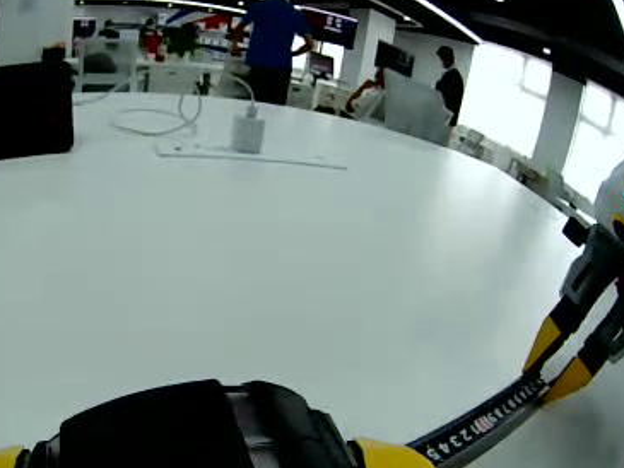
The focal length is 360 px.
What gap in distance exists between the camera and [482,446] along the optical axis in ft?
0.56

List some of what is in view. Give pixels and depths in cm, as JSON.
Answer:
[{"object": "blade", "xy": [481, 429], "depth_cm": 17.3}]

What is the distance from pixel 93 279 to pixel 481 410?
0.26 metres

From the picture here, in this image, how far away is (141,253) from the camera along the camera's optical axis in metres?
0.24

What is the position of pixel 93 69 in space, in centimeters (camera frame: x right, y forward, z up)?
(-165.8, 236.5, 142.1)

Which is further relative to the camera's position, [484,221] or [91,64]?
[91,64]

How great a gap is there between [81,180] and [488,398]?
410mm

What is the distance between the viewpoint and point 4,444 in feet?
0.29

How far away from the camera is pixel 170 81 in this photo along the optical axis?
291.2cm

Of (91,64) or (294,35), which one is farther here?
(294,35)

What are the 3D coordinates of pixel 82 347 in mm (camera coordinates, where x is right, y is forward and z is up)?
(-113, 150, -57)

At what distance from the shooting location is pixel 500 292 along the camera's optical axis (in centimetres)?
36.5

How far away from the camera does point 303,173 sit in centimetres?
50.8

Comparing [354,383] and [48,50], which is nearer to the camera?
[354,383]

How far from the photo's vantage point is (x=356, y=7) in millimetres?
5750

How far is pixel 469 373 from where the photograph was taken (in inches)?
9.10

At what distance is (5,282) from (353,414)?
0.22 metres

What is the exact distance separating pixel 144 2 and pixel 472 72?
18.589 ft
